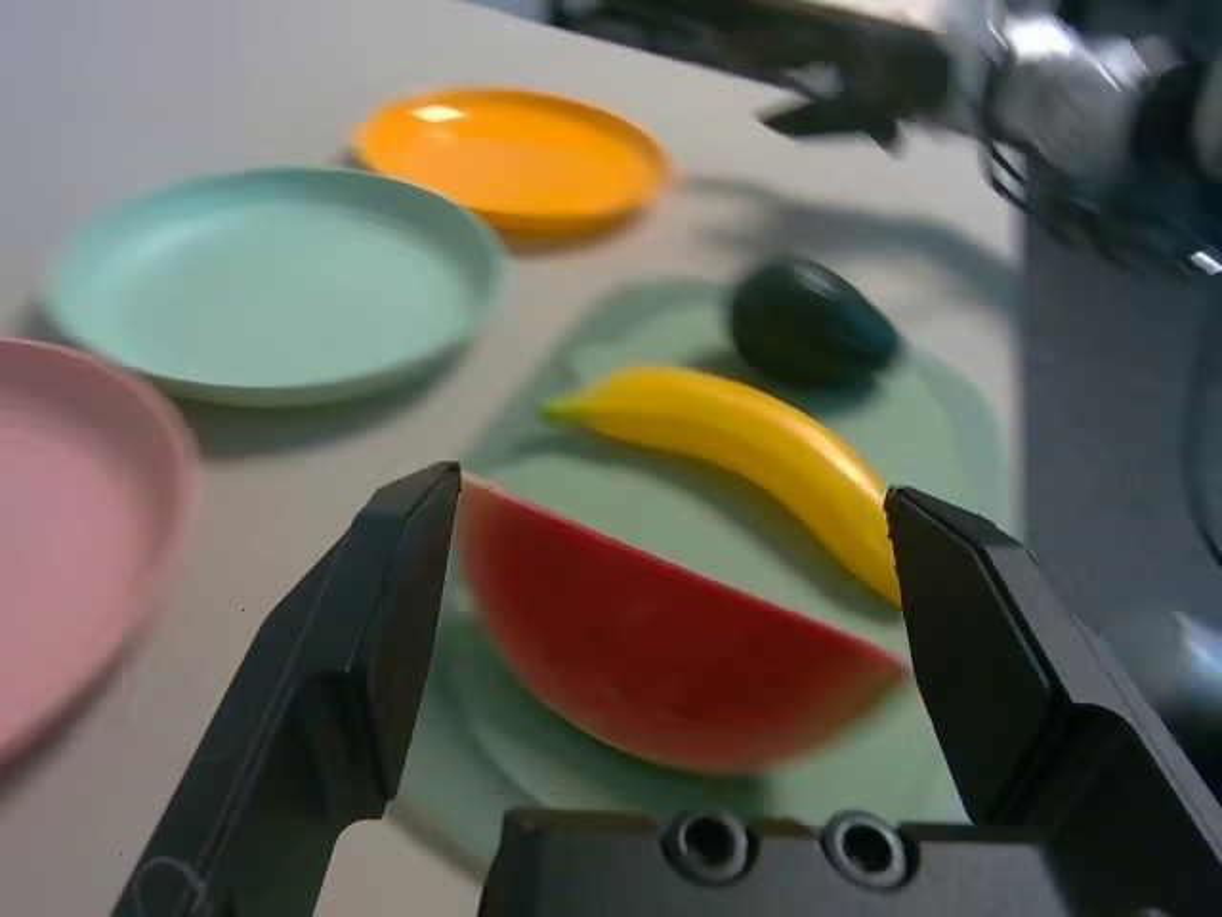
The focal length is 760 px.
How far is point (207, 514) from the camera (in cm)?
27.5
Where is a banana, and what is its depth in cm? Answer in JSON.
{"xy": [711, 419], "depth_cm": 30.4}
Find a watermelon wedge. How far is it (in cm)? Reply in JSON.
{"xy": [669, 663], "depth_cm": 19.0}
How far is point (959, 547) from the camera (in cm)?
10.2
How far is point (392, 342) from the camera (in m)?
0.353
